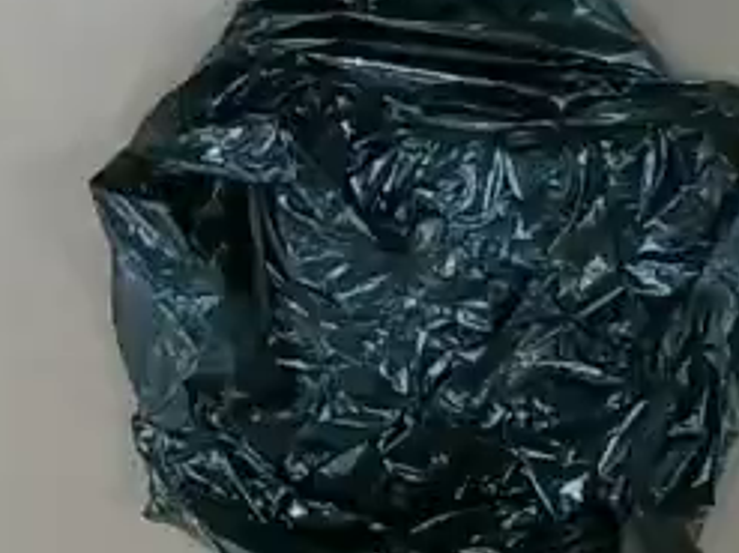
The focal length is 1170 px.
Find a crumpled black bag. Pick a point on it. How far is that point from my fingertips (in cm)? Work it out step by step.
Where the fingertips would meet: pixel (287, 533), depth ~ 15.6 cm
Crumpled black bag: pixel (450, 291), depth ~ 59.4 cm
Ahead = object depth - fingertip depth = 59.4 - 15.6 = 43.8 cm
Right of the fingertips ~ 6.0 cm
Down from the fingertips ~ 1.8 cm
Distance = sqrt(ahead**2 + right**2 + down**2) = sqrt(43.8**2 + 6.0**2 + 1.8**2) = 44.2 cm
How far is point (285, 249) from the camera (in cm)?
59.3
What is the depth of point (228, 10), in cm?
57.7
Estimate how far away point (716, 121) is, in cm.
54.0
